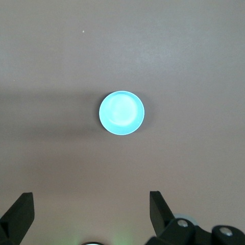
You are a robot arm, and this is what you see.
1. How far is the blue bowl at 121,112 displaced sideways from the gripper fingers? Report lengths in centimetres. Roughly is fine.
It comes to 6 centimetres to the right.
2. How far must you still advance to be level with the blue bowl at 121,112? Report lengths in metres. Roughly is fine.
0.41 metres more.
